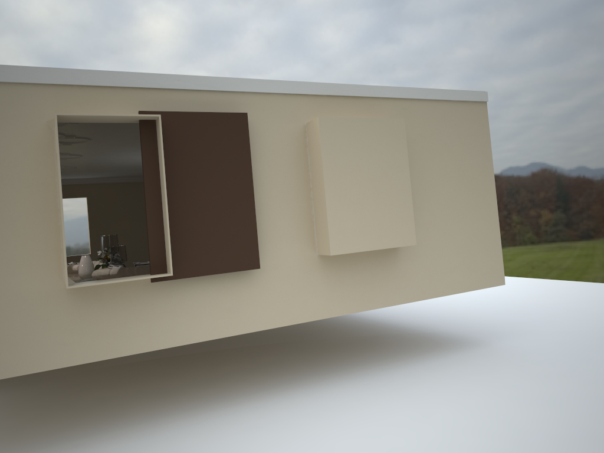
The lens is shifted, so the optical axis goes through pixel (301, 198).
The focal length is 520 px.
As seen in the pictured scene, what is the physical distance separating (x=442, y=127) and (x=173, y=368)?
4465mm

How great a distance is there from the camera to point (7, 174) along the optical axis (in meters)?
4.12

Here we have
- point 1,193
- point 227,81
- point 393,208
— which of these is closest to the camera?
point 1,193

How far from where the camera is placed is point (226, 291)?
484 cm

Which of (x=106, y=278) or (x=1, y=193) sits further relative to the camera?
(x=106, y=278)

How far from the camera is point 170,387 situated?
5.83m

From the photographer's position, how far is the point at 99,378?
6.43 meters

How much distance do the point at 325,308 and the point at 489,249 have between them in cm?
236

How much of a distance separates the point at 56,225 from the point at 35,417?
7.48 ft

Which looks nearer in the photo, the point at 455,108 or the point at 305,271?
the point at 305,271

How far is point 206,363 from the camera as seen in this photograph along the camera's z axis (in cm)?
675

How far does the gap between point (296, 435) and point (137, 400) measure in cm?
210

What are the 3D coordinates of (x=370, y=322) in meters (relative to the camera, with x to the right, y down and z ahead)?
(1.10, 1.99, 8.41)

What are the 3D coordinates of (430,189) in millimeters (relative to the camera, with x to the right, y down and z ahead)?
(1482, -109, 6035)

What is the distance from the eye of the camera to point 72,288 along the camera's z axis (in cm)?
426

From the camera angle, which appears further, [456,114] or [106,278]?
[106,278]

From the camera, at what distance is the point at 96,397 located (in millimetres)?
5682

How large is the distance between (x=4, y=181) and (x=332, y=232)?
9.34 ft

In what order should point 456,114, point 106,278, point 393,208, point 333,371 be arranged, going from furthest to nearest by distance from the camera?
1. point 106,278
2. point 456,114
3. point 333,371
4. point 393,208

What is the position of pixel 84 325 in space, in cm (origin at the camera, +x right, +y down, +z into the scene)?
(-179, 104, 428)

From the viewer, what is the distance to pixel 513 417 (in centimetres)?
421

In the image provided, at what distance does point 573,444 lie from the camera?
366cm

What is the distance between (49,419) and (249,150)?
10.8 ft
